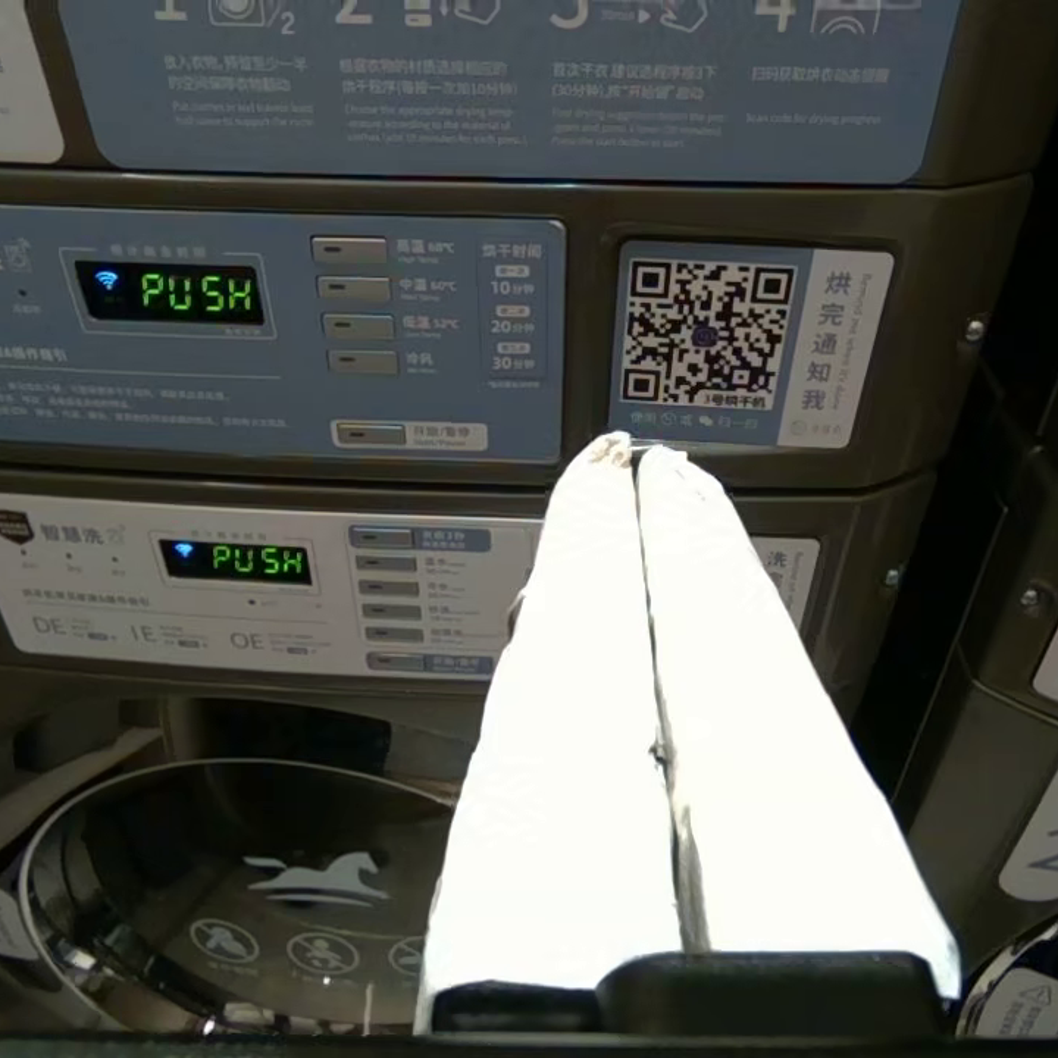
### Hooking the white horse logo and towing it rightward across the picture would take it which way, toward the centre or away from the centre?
Toward the centre.

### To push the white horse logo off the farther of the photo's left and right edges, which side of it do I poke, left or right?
Left.

